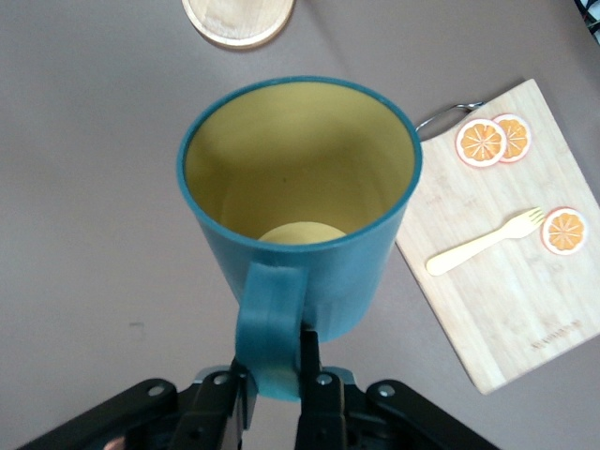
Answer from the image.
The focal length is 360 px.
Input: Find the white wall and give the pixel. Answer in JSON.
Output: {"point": null}
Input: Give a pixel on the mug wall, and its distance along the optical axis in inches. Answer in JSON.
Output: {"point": [300, 169], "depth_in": 7.1}
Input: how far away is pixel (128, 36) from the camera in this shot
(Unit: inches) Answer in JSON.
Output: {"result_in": 17.5}
